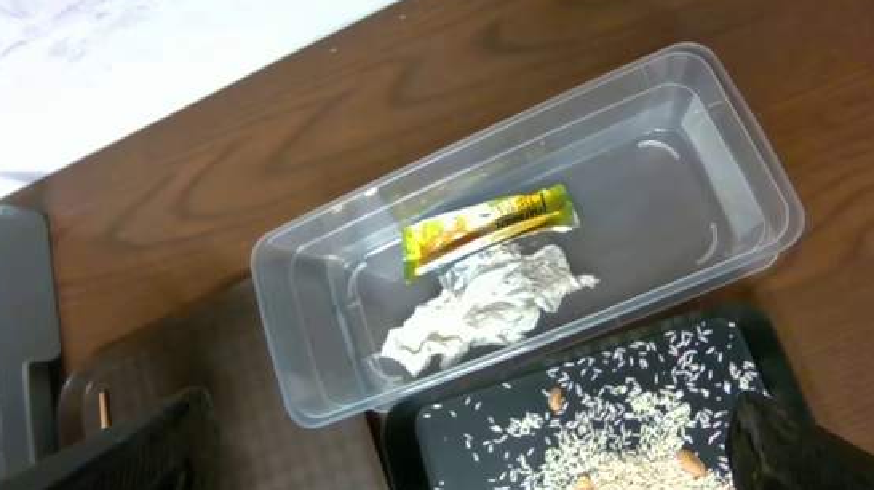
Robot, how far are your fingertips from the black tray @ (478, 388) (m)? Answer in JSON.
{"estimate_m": 0.310}

